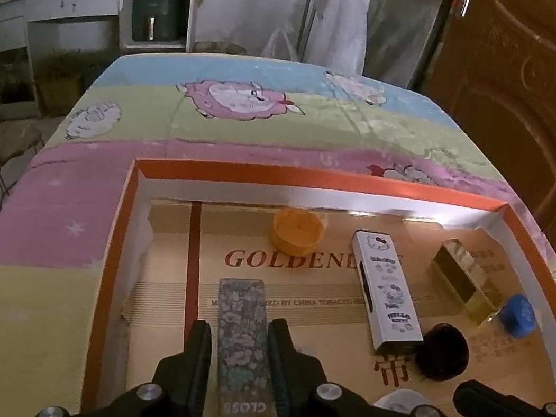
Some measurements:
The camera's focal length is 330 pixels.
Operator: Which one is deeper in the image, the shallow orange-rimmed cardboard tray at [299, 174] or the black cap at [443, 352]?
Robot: The farther one is the shallow orange-rimmed cardboard tray.
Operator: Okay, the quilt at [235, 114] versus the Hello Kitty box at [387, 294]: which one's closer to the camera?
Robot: The Hello Kitty box is closest.
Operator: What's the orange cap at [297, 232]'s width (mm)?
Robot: It's about 30mm across.
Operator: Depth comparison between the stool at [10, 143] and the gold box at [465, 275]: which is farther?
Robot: It's the stool.
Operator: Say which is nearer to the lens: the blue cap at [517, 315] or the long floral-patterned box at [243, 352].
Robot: That's the long floral-patterned box.
